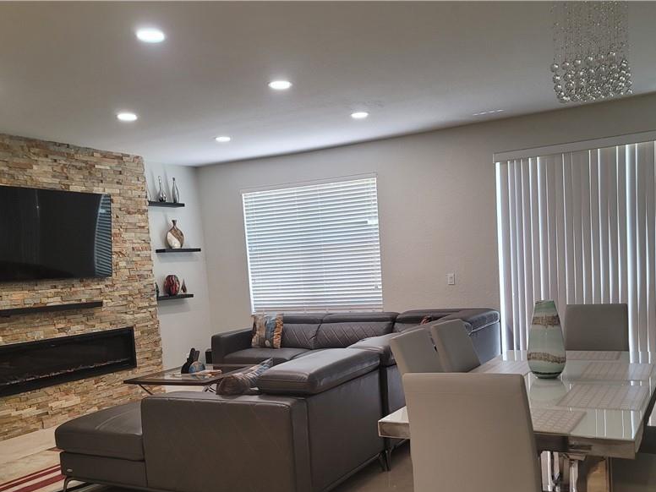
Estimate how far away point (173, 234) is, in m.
7.400
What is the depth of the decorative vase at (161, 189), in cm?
724.1
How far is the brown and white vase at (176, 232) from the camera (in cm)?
746.5
